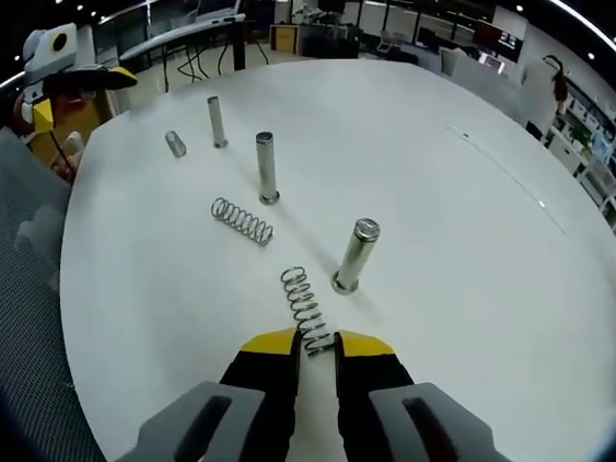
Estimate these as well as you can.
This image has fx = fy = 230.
**Question:** If you measured from the camera, would the spot at column 403, row 178 or the spring at column 303, row 296 be closer?
**Answer:** the spring at column 303, row 296

**Question:** What is the depth value of the spot at column 286, row 331?
**Answer:** ~10.6 centimetres

**Question:** How far back from the lens is the spot at column 166, row 395?
**Answer:** ~9.1 centimetres

**Question:** Which is farther out, the spot at column 302, row 34 or the spot at column 401, row 85?
**Answer:** the spot at column 302, row 34

**Question:** the depth at the spot at column 278, row 74?
**Answer:** ~42.3 centimetres

**Question:** Estimate the camera's range to the spot at column 237, row 162.
**Answer:** ~21.6 centimetres

